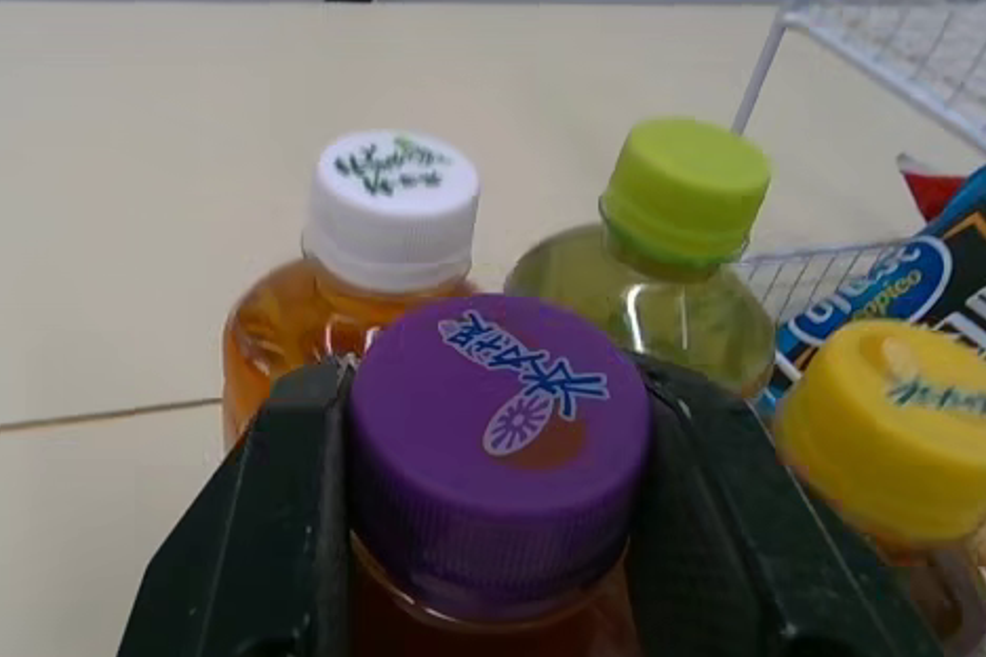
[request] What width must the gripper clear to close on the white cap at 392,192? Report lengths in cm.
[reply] 2.7
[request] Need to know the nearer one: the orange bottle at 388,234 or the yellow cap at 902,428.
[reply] yellow cap
